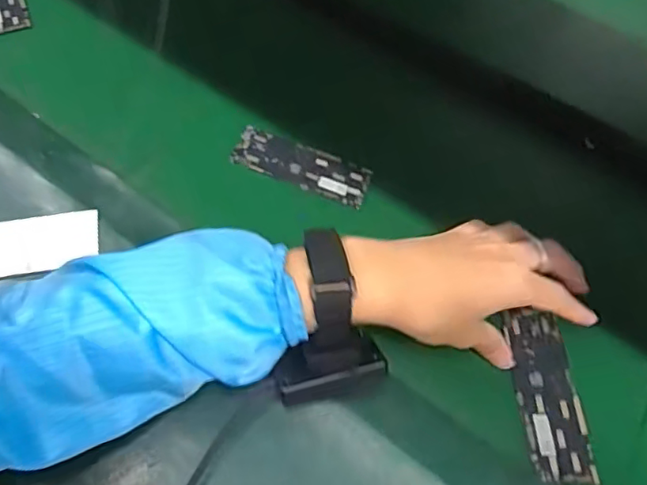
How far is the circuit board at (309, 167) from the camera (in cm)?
50.0
